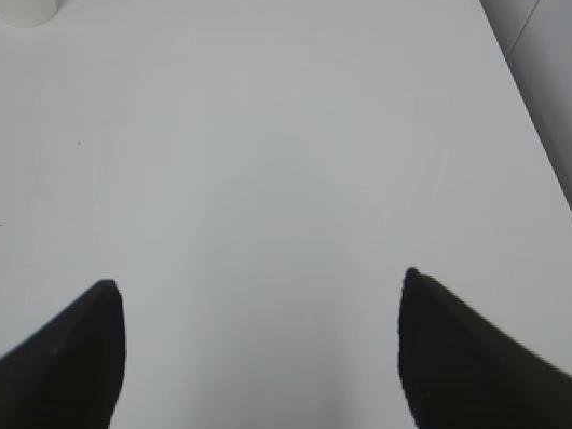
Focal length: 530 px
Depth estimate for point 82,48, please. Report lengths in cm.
Somewhere near 48.1 cm.
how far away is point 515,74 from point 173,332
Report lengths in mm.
Somewhere around 439 mm.
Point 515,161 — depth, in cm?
Approximately 45.2 cm.
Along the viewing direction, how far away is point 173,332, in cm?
It's about 33.4 cm away.
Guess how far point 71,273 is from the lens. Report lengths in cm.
It's roughly 34.9 cm from the lens.
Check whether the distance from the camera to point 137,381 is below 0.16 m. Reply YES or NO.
NO
